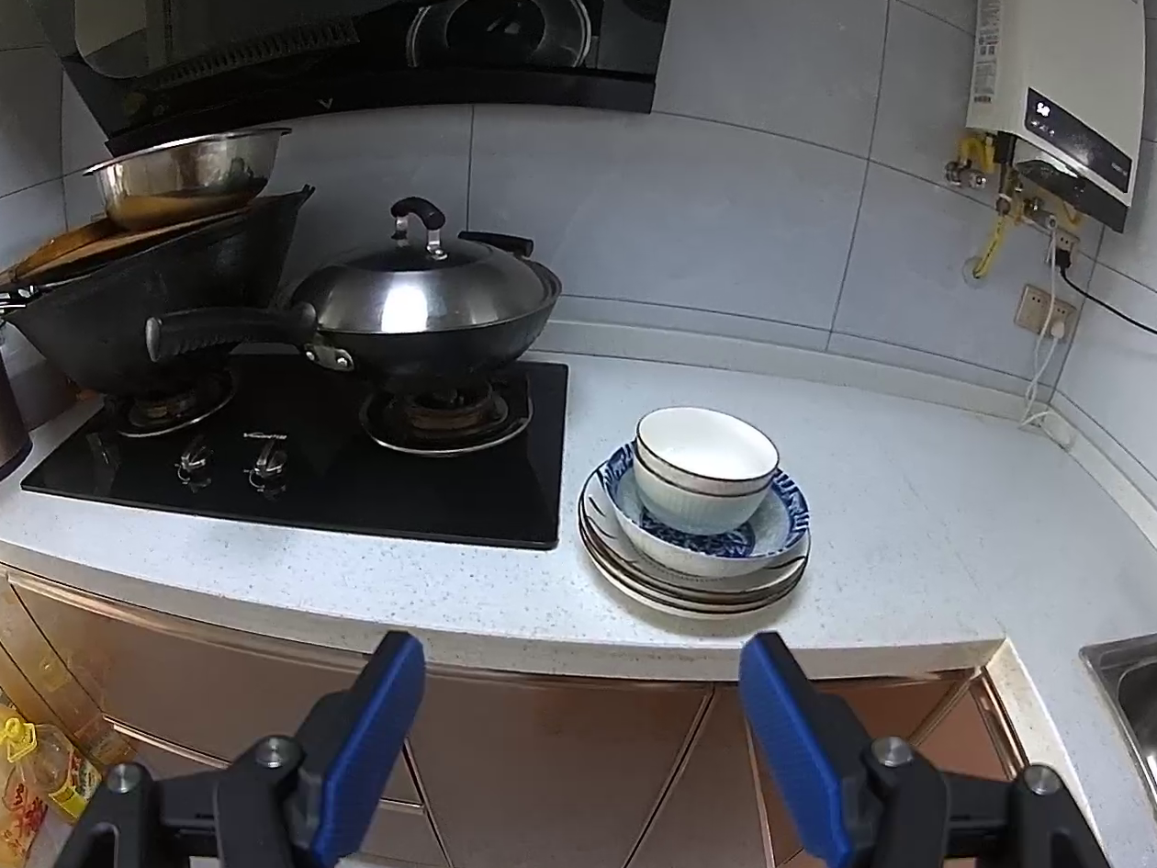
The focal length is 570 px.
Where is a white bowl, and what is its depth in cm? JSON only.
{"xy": [706, 452], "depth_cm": 42.8}
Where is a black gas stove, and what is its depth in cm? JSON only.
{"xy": [272, 464], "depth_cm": 50.4}
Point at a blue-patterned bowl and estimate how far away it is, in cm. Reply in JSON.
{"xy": [701, 556], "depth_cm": 37.7}
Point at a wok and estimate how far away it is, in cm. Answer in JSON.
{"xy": [190, 274], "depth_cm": 43.0}
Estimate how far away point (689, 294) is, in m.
0.812
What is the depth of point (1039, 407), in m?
0.885
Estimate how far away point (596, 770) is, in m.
0.543
